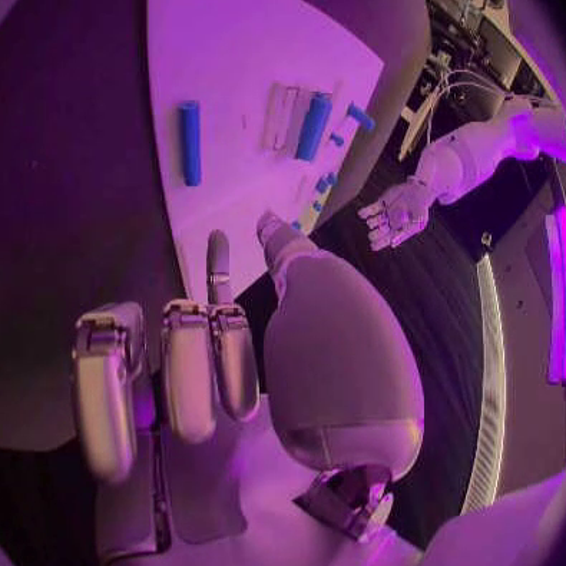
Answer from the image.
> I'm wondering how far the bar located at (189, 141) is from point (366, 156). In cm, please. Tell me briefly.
The direct distance between point (366, 156) and the bar located at (189, 141) works out to 60.1 cm.
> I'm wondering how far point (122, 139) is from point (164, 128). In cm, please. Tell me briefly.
The direct distance between point (164, 128) and point (122, 139) works out to 2.8 cm.
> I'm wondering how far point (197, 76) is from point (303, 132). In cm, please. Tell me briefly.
The direct distance between point (303, 132) and point (197, 76) works out to 12.9 cm.
